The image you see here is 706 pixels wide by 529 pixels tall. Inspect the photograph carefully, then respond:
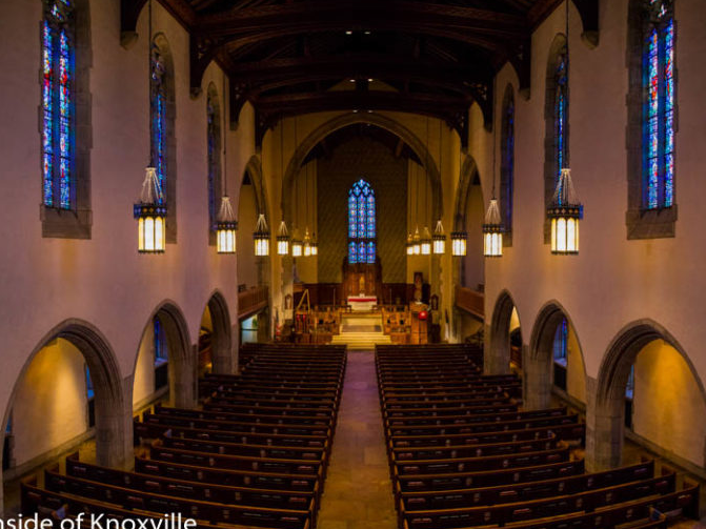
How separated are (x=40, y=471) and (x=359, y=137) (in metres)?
26.0

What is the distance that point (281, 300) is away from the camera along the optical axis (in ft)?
94.0

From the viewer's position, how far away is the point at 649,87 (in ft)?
31.4

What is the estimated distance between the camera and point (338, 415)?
1583 centimetres

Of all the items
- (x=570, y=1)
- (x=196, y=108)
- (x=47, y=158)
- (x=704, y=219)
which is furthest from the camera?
(x=196, y=108)

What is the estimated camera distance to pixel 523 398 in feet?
50.2

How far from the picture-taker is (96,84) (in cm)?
1009

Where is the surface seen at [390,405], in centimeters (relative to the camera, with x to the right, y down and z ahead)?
(93, 346, 1316)

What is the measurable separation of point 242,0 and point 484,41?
7.07 metres

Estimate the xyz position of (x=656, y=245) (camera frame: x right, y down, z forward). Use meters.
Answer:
(5.12, -0.32, 8.96)

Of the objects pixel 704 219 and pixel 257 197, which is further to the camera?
pixel 257 197

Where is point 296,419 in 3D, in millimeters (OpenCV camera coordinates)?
(-1266, 3453, 12000)

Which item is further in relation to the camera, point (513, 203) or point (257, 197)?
point (257, 197)

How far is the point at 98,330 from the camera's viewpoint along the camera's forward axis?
33.7 ft

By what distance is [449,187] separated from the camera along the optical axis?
26815 millimetres

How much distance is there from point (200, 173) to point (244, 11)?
4.67 m

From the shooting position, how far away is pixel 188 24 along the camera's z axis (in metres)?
14.3

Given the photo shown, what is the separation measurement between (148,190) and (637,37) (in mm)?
9008

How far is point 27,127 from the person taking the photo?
8.23 metres

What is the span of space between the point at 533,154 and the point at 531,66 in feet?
8.06

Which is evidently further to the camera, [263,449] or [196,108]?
[196,108]

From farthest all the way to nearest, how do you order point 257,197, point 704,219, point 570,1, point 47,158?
1. point 257,197
2. point 570,1
3. point 47,158
4. point 704,219

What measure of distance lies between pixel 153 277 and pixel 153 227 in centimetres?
422
